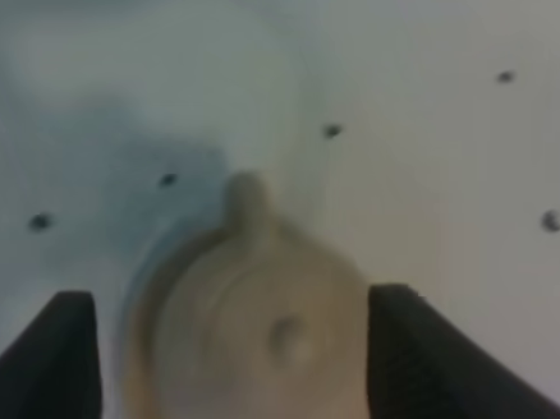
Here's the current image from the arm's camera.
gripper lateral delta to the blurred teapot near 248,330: Right 1.0 centimeters.
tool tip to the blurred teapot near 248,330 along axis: 10.7 centimeters.
